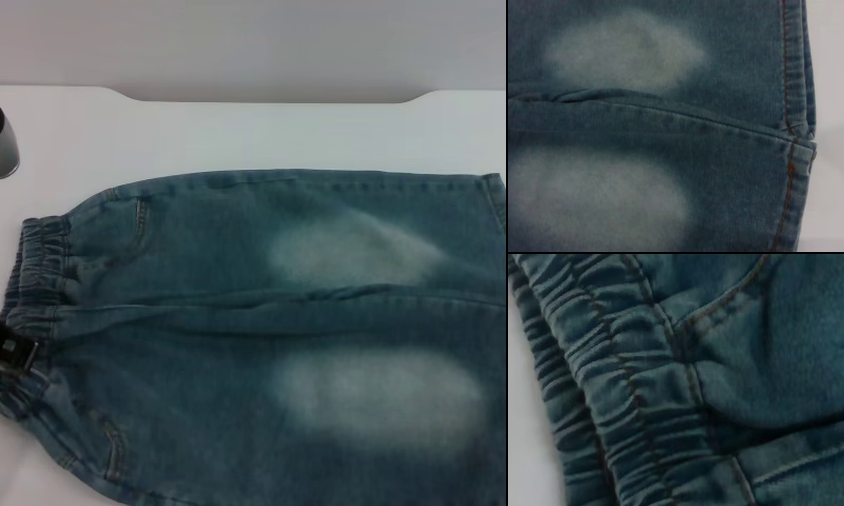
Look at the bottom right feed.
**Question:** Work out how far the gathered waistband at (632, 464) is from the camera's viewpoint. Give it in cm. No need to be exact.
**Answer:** 23

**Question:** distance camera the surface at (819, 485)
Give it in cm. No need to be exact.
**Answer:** 23

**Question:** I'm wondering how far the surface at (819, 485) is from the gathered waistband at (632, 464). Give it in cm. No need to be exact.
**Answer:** 7

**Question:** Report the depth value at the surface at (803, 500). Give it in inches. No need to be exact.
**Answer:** 9

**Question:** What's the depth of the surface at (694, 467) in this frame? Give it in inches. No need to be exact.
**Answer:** 9

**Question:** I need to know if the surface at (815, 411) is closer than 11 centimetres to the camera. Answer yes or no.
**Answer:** No

